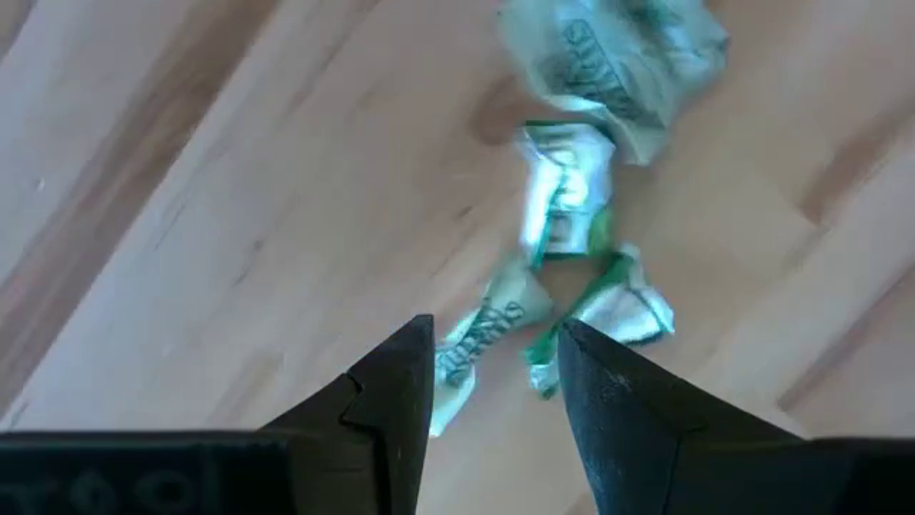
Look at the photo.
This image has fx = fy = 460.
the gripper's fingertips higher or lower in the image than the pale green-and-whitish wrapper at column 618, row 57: lower
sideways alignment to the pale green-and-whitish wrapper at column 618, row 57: right by 3.4 cm
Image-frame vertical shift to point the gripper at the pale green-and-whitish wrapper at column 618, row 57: up
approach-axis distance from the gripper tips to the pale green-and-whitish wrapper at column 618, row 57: 4.5 cm
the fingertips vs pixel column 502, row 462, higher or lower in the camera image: higher
